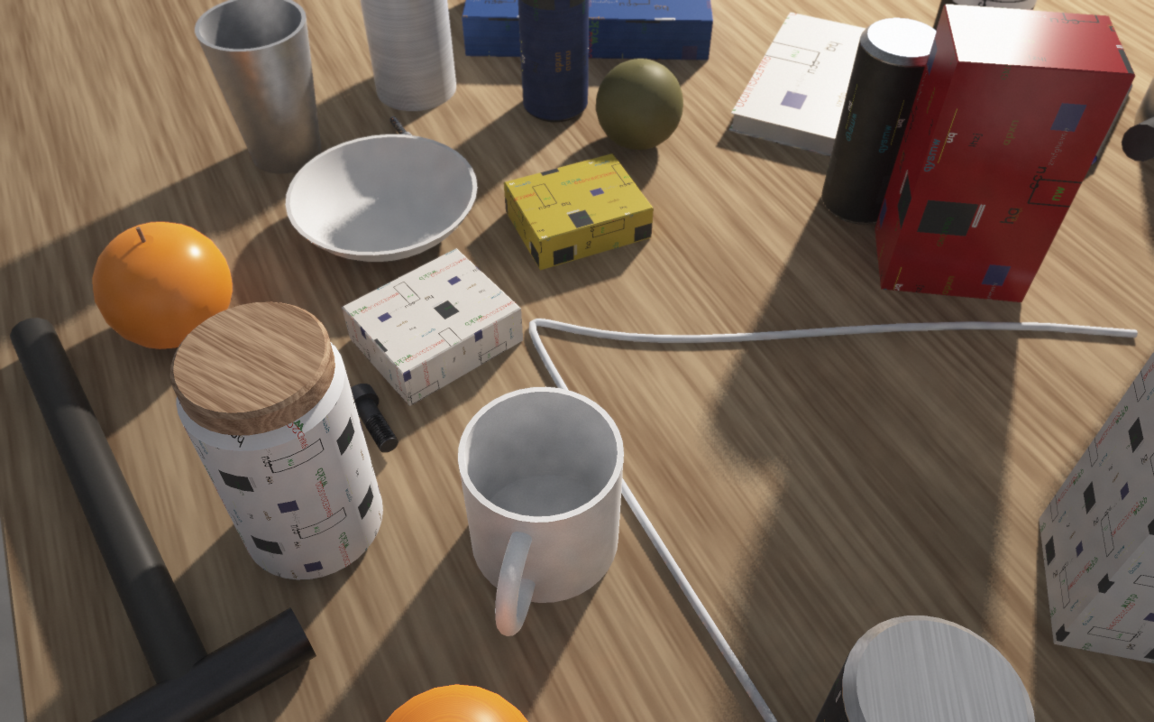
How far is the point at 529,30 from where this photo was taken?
27.80 inches

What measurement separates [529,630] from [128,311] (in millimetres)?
299

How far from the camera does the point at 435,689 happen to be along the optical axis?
1.321 ft

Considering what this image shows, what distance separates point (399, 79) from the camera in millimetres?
753

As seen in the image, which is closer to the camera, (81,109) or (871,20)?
(81,109)

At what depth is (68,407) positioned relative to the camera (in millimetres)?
539

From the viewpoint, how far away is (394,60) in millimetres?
741

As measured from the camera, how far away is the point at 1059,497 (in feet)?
1.624

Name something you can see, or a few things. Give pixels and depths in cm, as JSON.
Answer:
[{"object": "jar", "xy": [279, 437], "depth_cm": 40.6}, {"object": "box", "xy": [997, 148], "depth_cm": 54.5}]

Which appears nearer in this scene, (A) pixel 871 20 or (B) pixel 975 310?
(B) pixel 975 310

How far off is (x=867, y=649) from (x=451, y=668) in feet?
0.694

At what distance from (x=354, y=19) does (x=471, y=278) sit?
0.398 metres

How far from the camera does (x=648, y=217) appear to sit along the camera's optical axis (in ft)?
2.149

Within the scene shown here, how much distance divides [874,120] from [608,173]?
18.3 cm

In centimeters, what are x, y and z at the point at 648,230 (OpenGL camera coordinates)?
(5.0, 9.1, -66.5)

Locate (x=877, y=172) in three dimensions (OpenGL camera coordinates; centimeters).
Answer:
(20.4, 12.7, -64.2)

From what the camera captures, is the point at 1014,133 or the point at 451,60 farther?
the point at 451,60

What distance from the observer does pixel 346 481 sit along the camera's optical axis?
0.455 m
